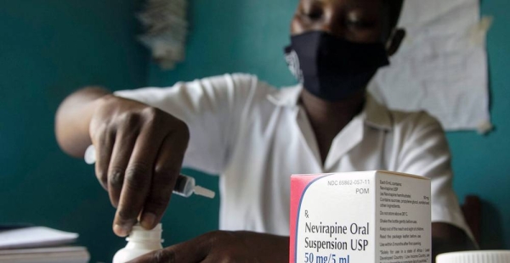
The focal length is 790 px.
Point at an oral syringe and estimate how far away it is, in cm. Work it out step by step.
Location: (179, 186)
Edge pixels: (86, 153), (215, 194)
Apparent span = sqrt((215 - 86)**2 + (194 - 153)**2) = 135 px
True span ~ 12.6 cm
Distance = focal length * true span / apparent span = 790 * 12.6 / 135 = 73.7 cm
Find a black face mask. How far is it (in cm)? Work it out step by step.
Location: (333, 64)
Edge pixels: (286, 59), (388, 64)
Apparent span = sqrt((388 - 286)**2 + (64 - 59)**2) = 102 px
True span ~ 13.2 cm
Distance = focal length * true span / apparent span = 790 * 13.2 / 102 = 102.2 cm
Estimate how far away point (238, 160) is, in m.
1.103
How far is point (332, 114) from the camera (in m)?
1.087
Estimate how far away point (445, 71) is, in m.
1.240
